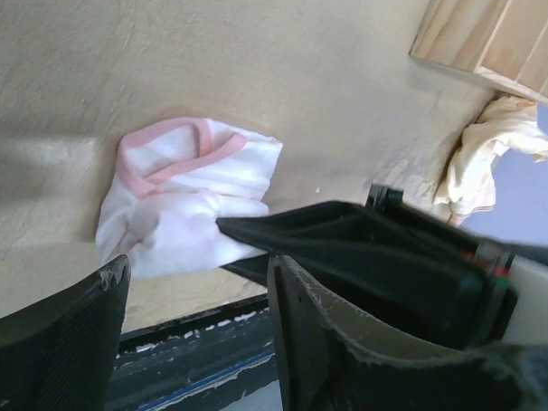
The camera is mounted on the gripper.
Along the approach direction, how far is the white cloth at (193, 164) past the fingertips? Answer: 6.1 cm.
